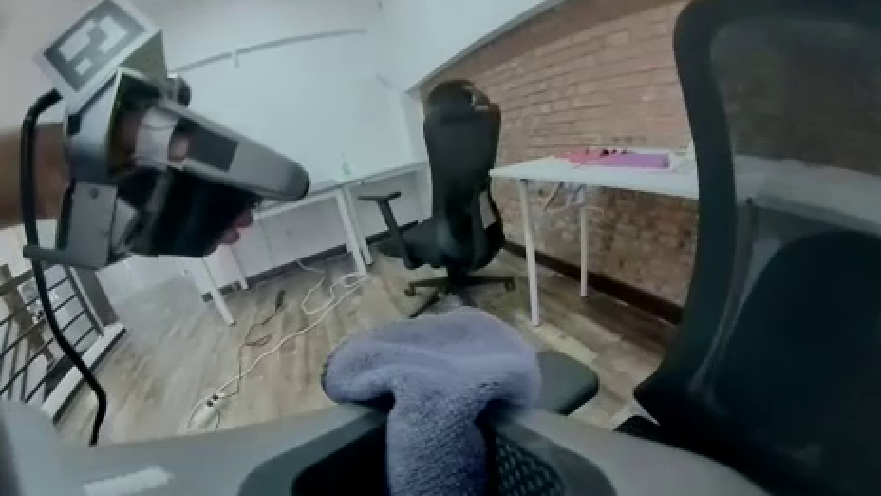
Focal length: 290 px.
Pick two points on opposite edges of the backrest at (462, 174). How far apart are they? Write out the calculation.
Real span ≈ 65.3 cm
Edges: (461, 101), (464, 266)
Span in the image = √((464 − 461)² + (266 − 101)²) = 165 px
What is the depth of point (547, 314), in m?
1.335
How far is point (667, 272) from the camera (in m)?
1.023
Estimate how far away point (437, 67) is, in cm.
182.2
